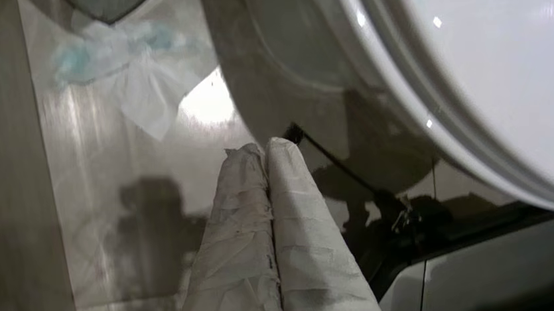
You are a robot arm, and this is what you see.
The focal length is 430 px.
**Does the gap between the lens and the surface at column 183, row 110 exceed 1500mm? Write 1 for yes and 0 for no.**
0

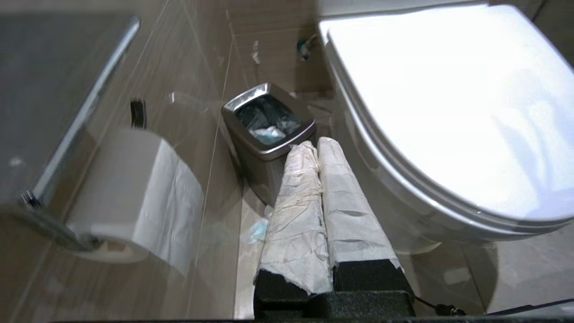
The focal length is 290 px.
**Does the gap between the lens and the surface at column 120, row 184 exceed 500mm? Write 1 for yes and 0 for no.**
0

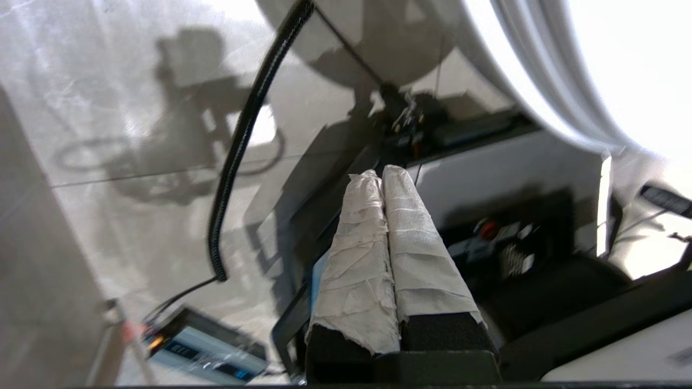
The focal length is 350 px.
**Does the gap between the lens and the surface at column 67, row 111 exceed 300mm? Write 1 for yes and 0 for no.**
1

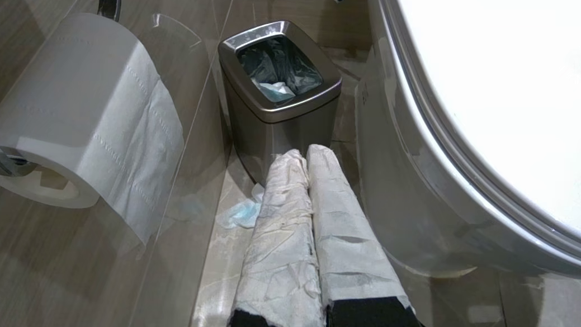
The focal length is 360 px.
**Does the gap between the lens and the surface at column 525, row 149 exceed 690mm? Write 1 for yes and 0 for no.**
0

